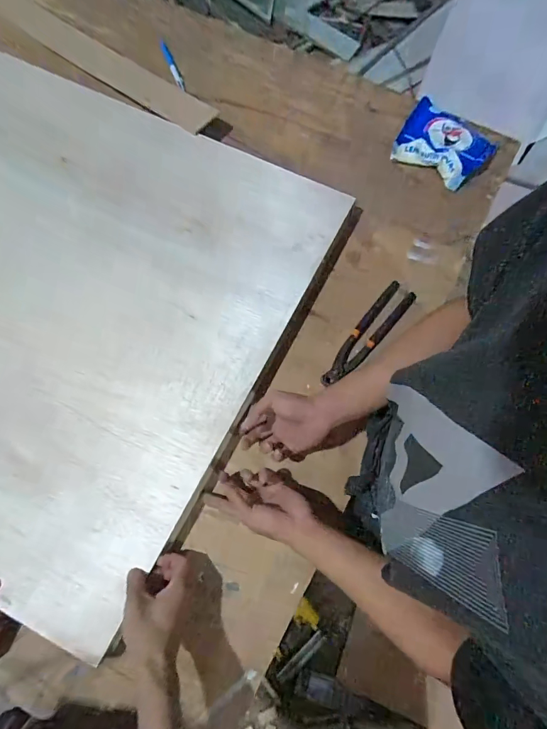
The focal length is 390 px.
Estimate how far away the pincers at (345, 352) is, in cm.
64.4
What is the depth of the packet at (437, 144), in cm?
72.1
